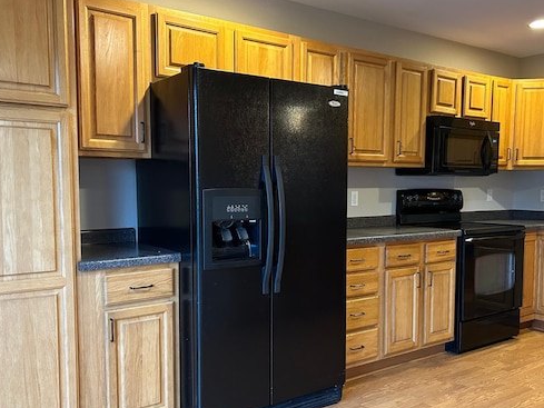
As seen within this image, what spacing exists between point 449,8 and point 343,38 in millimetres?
740

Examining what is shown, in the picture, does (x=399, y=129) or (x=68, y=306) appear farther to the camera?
(x=399, y=129)

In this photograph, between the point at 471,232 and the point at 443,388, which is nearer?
the point at 443,388

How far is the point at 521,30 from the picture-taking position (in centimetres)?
402

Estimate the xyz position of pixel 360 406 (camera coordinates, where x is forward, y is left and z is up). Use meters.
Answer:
(2.84, -0.50, -1.13)

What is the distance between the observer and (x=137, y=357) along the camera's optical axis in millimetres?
2405

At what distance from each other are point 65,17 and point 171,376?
165 centimetres

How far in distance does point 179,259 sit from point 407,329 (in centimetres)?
171

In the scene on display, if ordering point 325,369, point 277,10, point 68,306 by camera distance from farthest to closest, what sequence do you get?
point 277,10
point 325,369
point 68,306

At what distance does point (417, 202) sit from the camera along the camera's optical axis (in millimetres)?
4113

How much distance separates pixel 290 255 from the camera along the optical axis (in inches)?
103

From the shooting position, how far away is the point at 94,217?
2.82 metres

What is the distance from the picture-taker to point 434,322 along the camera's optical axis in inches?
138

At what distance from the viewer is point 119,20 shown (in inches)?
102

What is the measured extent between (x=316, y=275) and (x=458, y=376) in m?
1.32

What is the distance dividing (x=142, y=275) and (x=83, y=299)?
0.89ft

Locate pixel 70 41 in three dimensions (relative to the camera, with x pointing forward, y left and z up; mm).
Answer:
(2253, 838, 676)

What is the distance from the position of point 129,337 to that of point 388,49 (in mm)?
2849

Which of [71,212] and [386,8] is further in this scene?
[386,8]

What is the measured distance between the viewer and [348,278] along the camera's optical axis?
3105 millimetres

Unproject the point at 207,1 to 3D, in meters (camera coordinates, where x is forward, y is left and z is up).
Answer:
(3.14, 0.38, 1.18)

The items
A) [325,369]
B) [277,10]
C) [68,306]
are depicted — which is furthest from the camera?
[277,10]

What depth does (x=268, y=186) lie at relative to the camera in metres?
2.49
